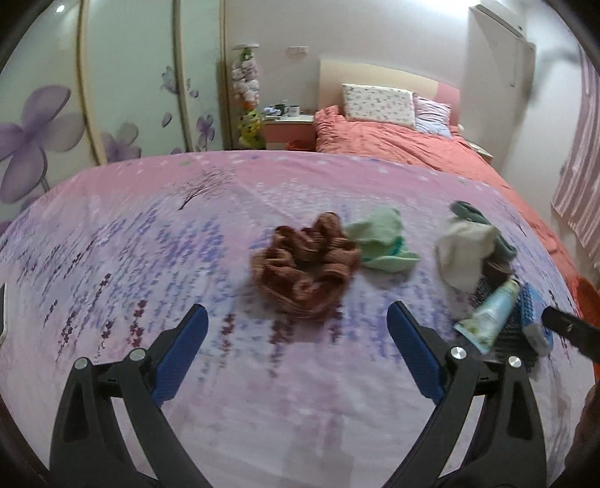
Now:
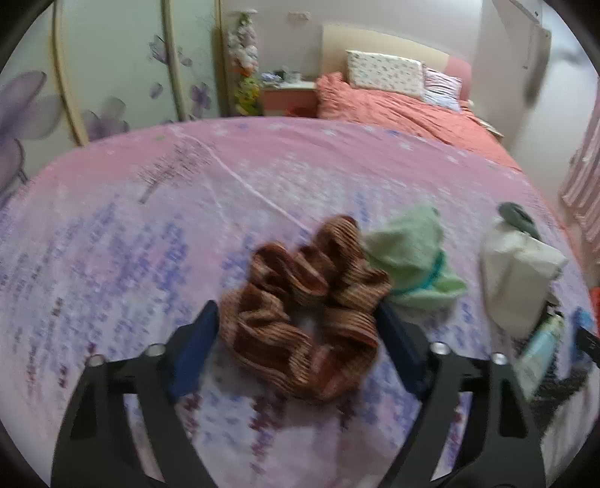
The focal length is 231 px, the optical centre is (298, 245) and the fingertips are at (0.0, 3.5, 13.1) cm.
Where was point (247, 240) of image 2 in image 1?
[266, 232]
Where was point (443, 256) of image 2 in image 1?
[402, 239]
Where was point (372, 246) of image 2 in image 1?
[350, 232]
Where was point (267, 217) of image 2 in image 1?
[279, 218]
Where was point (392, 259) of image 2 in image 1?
[362, 239]
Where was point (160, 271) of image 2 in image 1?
[203, 250]
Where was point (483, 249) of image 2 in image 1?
[438, 238]
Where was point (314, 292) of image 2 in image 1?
[311, 250]
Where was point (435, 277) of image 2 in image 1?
[396, 252]
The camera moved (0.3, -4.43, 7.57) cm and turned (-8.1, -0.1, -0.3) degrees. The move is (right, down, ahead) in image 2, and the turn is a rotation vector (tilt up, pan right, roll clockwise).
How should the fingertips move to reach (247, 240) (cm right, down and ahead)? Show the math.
In image 1: (266, 232)
Lens distortion: small
With the camera's turn undone = (266, 232) rotated by (8.1, 0.1, 0.3) degrees = (266, 199)
Disparity in y = 199 - 240 = -41 px
Pixels from centre = 199 - 245 = -46 px
Depth = (focal length * move down - pixels from centre * move ahead) / disparity = (231 * (-4.43) - (-46) * 7.57) / (-41) = (-1023.33 - (-348.22)) / (-41) = -675.11 / (-41) = 16.5 cm
Right of the camera = (x - centre x) * depth / focal length = (247 - 298) * 16.5 / 231 = -3.6 cm
Down from the camera = (y - centre y) * depth / focal length = (240 - 245) * 16.5 / 231 = -0.4 cm
From the fingertips = (right, down, depth) - fingertips = (-3.6, -0.4, 16.5) - (0.0, 3.5, 13.1) = (-3.6, -3.9, 3.4) cm
Between the fingers? no
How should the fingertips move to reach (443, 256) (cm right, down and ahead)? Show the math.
In image 1: (402, 239)
Lens distortion: large, but it has little effect on this depth
With the camera's turn undone = (402, 239) rotated by (8.1, 0.1, 0.3) degrees = (404, 207)
Disparity in y = 207 - 256 = -49 px
Pixels from centre = 207 - 245 = -38 px
Depth = (focal length * move down - pixels from centre * move ahead) / disparity = (231 * (-4.43) - (-38) * 7.57) / (-49) = (-1023.33 - (-287.66)) / (-49) = -735.67 / (-49) = 15.0 cm
Right of the camera ≈ 11.0 cm
Down from the camera ≈ 0.8 cm
From the fingertips = (right, down, depth) - fingertips = (11.0, 0.8, 15.0) - (0.0, 3.5, 13.1) = (11.0, -2.7, 1.9) cm
Between the fingers? no
